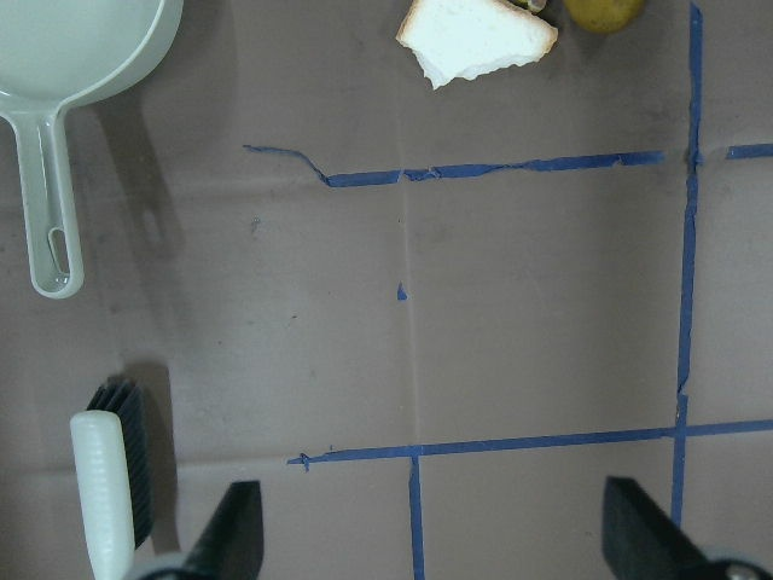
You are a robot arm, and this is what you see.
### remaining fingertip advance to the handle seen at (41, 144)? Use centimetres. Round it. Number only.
23

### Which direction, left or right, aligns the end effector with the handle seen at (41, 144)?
left

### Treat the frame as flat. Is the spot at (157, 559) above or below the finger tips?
below

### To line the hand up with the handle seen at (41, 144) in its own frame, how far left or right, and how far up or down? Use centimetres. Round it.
left: 25 and up: 13

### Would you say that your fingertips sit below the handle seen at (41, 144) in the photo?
yes

